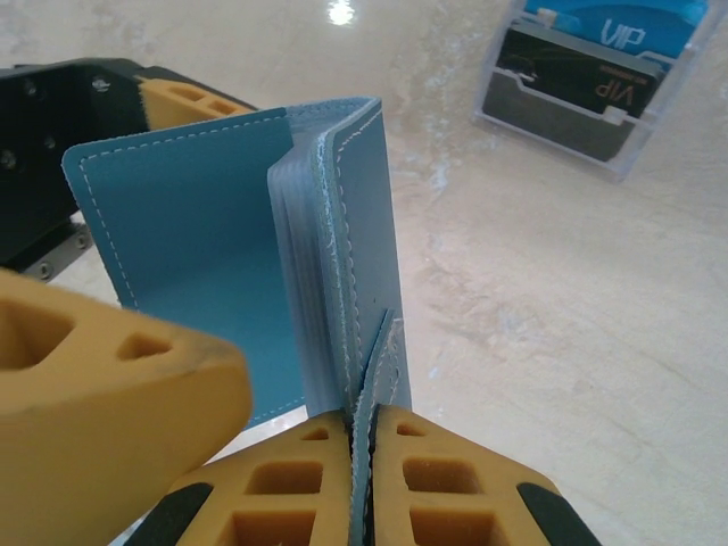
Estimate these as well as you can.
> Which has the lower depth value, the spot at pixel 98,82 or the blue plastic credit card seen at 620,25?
The spot at pixel 98,82.
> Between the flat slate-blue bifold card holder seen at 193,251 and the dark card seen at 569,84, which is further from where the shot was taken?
The dark card.
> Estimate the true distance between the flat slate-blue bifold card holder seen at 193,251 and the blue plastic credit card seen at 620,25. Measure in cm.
26.1 cm.
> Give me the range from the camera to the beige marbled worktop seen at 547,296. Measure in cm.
28.5 cm.
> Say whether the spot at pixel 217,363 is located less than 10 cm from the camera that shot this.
Yes.
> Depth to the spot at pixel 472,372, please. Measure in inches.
11.6 in.
